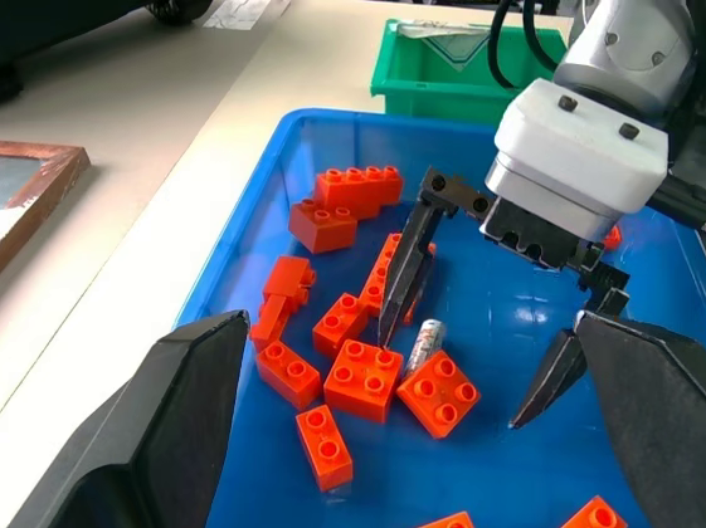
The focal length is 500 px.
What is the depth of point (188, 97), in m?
0.42
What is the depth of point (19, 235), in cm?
28.8
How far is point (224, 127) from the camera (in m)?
0.39
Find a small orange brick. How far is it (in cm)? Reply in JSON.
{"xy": [329, 458], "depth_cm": 18.6}
